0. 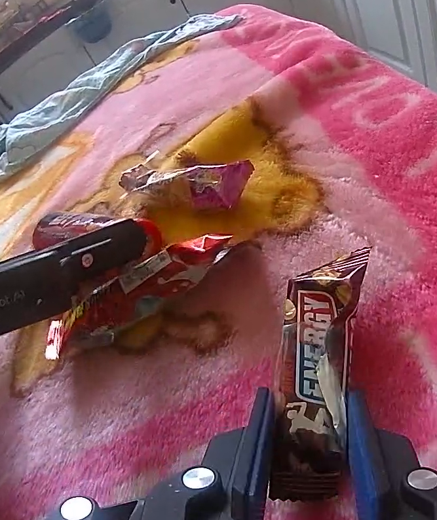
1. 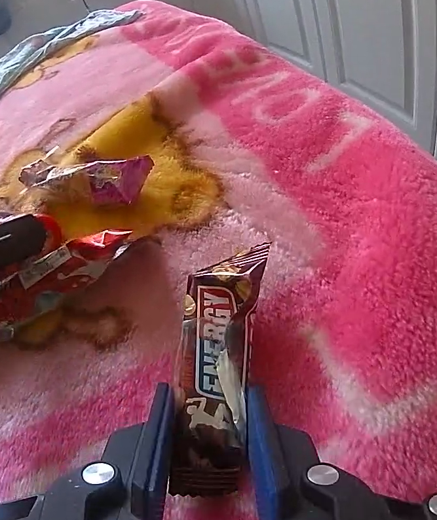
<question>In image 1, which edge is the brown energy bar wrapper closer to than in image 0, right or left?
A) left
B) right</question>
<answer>A)</answer>
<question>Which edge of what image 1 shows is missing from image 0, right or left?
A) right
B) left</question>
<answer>A)</answer>
